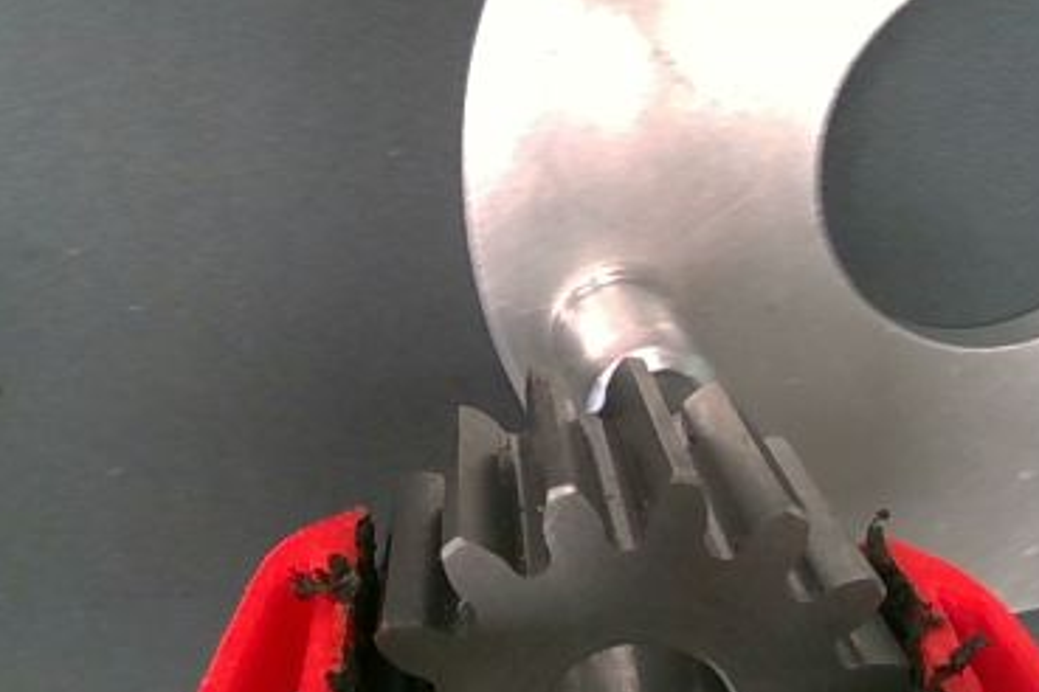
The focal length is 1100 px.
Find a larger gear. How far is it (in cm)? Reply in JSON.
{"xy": [632, 603], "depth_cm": 7.9}
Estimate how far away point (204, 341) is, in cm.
15.0
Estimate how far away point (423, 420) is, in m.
0.156
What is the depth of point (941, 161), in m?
0.149
